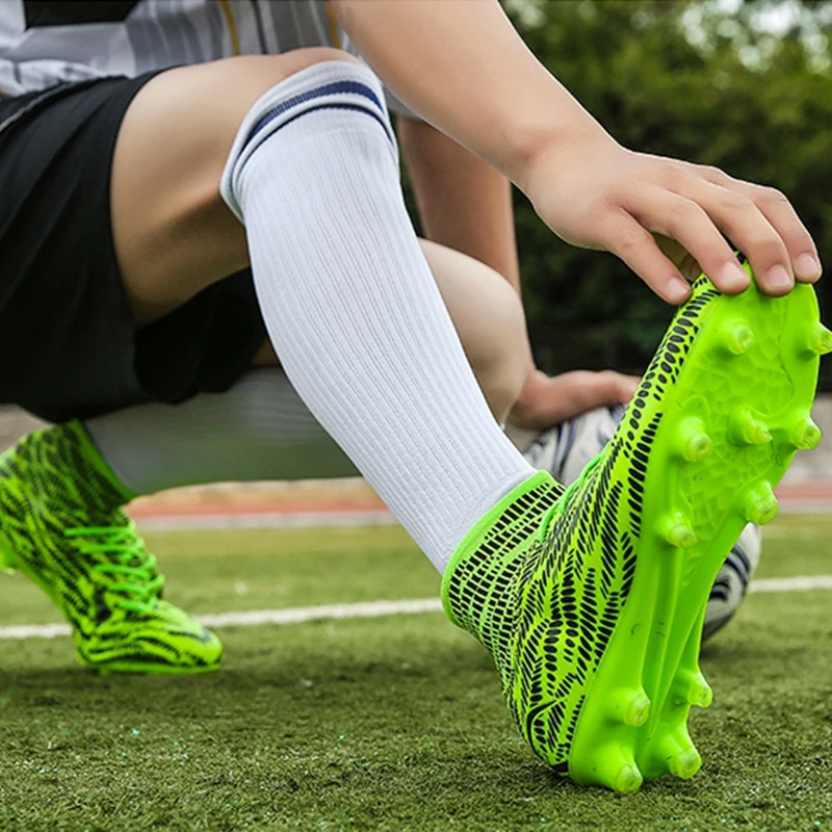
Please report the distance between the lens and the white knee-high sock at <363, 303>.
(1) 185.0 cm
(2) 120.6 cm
2
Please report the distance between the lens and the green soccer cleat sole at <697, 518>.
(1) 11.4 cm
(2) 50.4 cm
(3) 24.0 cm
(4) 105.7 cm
4
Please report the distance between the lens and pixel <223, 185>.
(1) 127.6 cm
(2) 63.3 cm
1
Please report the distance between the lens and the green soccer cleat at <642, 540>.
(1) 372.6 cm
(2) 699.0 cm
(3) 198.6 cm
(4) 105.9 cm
4
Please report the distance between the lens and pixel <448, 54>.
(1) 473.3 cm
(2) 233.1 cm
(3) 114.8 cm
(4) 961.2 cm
3
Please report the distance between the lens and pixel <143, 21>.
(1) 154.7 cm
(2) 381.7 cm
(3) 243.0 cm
1
